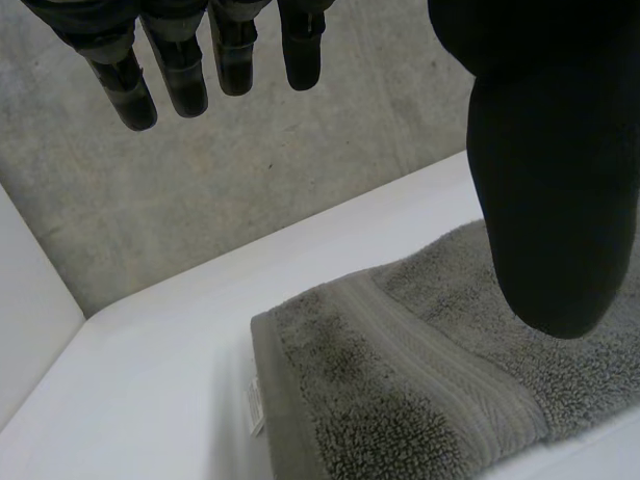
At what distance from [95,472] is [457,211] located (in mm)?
394

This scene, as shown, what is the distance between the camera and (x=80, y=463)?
0.909 ft

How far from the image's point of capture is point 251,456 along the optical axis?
0.732 ft

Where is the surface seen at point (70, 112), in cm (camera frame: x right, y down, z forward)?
(-34.9, -17.8, 56.5)

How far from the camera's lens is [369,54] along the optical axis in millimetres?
636

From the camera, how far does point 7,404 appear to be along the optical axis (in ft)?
1.307

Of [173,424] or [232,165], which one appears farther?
[232,165]

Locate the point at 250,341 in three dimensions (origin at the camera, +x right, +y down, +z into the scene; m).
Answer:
(-0.060, 0.087, 0.348)

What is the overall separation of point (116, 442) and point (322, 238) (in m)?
0.330

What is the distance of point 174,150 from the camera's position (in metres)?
0.606

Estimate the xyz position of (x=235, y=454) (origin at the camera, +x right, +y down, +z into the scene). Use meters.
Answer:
(-0.048, 0.122, 0.228)

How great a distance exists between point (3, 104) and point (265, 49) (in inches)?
14.40

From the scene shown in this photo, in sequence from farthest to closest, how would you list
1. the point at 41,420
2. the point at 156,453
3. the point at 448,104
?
the point at 448,104
the point at 41,420
the point at 156,453

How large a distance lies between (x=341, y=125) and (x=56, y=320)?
0.499m

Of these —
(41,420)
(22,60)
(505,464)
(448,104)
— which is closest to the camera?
(505,464)

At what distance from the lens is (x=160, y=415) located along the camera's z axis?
29.3cm

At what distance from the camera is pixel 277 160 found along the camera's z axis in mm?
643

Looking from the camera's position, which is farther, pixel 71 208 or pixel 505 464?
pixel 71 208

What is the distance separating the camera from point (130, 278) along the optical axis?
637mm

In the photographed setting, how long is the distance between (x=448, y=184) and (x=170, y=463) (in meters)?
0.460

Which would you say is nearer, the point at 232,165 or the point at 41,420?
the point at 41,420

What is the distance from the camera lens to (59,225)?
0.597 meters

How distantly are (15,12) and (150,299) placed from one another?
413 mm
